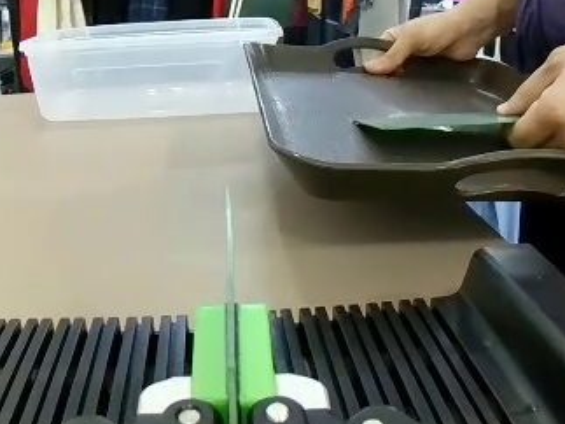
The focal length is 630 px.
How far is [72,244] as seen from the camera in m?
0.404

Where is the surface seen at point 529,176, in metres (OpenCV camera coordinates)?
(0.143, -0.019, 0.346)

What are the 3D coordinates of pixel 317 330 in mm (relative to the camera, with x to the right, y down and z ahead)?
(16, 52, 273)

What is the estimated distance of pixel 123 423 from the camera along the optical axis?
8.24 inches

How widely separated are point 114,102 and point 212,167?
0.787 ft

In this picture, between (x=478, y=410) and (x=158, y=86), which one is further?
(x=158, y=86)

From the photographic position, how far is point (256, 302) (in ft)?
1.107

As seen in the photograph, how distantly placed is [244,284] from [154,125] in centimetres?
40.8

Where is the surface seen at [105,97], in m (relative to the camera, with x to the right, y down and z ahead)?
(-0.214, -0.138, 0.736)

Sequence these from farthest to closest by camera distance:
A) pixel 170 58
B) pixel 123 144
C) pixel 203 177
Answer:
pixel 170 58
pixel 123 144
pixel 203 177

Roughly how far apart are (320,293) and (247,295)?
40 mm

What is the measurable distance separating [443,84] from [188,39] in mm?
294

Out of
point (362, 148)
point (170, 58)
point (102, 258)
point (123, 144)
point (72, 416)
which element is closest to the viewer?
point (72, 416)

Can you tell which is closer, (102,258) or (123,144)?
(102,258)

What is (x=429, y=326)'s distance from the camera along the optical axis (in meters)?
0.273

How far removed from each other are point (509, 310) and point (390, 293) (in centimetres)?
10.2

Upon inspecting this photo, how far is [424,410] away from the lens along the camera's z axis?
0.219 metres

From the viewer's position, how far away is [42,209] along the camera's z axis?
0.470 meters

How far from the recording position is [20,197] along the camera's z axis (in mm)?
493

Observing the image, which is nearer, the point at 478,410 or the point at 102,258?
the point at 478,410

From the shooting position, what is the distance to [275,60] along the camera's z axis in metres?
0.648

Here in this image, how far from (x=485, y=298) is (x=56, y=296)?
0.744ft

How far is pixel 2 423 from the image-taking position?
0.672ft
